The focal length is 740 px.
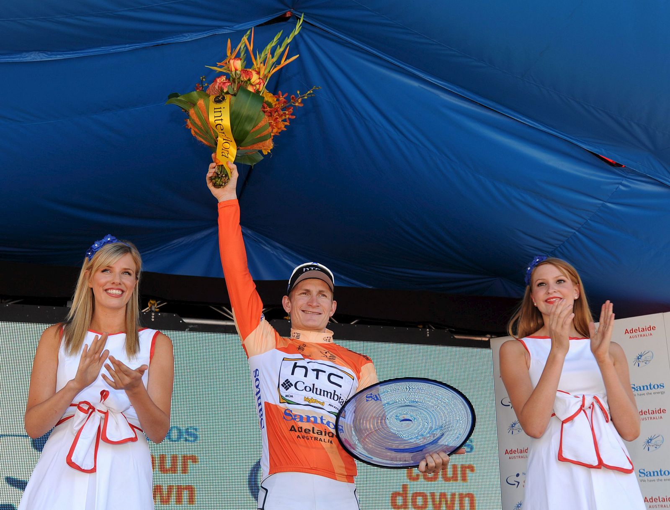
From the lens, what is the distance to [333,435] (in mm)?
2740

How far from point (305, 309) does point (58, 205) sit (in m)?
1.57

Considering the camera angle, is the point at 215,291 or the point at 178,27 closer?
the point at 178,27

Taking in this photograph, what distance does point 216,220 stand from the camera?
4469mm

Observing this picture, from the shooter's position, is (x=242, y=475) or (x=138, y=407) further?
(x=242, y=475)

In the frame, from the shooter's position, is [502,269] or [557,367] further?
[502,269]

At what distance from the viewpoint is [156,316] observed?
4.37m

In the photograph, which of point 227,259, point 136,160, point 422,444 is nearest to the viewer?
point 422,444

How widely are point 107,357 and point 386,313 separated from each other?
8.05ft

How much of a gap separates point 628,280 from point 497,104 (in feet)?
4.93

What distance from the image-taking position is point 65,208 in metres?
3.83

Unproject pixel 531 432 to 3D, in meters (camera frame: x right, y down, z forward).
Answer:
(0.68, 0.61, 2.57)

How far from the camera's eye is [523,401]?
2686 millimetres

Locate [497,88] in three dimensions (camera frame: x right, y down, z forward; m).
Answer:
(0.62, -0.64, 2.84)

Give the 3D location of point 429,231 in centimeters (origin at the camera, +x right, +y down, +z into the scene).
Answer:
(51, -13, 402)

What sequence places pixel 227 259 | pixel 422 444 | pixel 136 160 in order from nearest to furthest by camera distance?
pixel 422 444 < pixel 227 259 < pixel 136 160

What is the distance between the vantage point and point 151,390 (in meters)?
2.53

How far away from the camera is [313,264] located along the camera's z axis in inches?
125

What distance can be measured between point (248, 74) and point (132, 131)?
33.7 inches

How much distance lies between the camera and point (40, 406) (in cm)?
233

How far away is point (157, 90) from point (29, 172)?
0.81 m

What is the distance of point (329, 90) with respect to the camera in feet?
10.6

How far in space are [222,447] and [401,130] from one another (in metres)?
2.10
